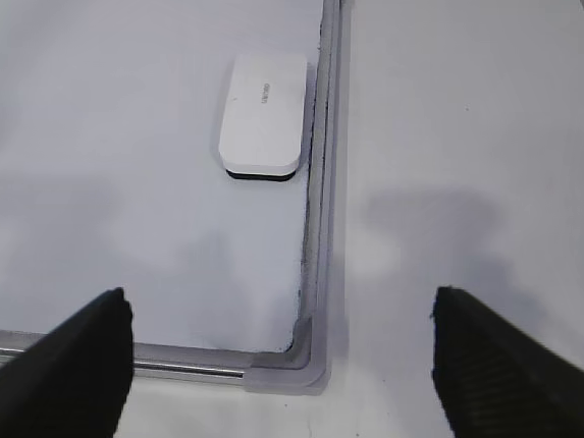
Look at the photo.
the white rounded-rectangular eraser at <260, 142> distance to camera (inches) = 14.6
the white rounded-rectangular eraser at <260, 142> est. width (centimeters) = 6.1
